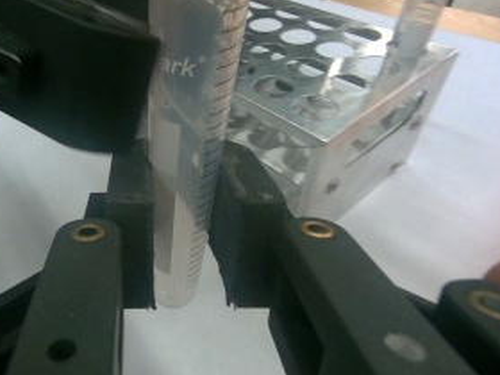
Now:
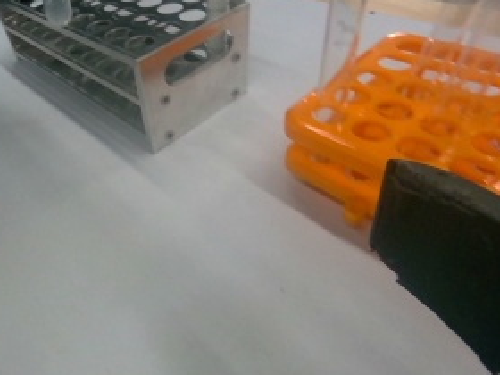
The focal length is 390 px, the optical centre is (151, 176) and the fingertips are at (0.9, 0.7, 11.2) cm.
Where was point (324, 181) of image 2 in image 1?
out of view
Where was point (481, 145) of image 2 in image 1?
out of view
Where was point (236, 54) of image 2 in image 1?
[418, 119]
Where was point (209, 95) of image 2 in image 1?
[372, 173]
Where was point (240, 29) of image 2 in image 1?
[433, 87]
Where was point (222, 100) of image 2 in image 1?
[380, 177]
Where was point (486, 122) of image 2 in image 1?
out of view
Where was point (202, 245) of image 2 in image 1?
out of view
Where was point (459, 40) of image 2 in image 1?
out of view
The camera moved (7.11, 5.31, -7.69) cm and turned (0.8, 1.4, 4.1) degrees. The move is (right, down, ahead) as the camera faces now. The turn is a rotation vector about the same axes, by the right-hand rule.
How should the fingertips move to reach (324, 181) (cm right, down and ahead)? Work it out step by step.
In image 1: out of view, so can't triangulate
Depth by eye ≈ 21.4 cm
Right of the camera = (x - centre x) × depth / focal length = (324 - 151) × 21.4 / 390 = 9.5 cm
Down from the camera = (y - centre y) × depth / focal length = (181 - 176) × 21.4 / 390 = 0.3 cm
Offset = (right, down, depth) - fingertips = (9.5, 0.3, 21.4) - (0.9, 0.7, 11.2) = (8.6, -0.4, 10.2) cm
Between the fingers? no
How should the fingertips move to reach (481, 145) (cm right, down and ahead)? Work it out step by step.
In image 1: out of view, so can't triangulate
Depth by eye ≈ 17.8 cm
Right of the camera ≈ 15.3 cm
Down from the camera ≈ -1.4 cm
Offset = (right, down, depth) - fingertips = (15.3, -1.4, 17.8) - (0.9, 0.7, 11.2) = (14.4, -2.1, 6.6) cm
Between the fingers? no
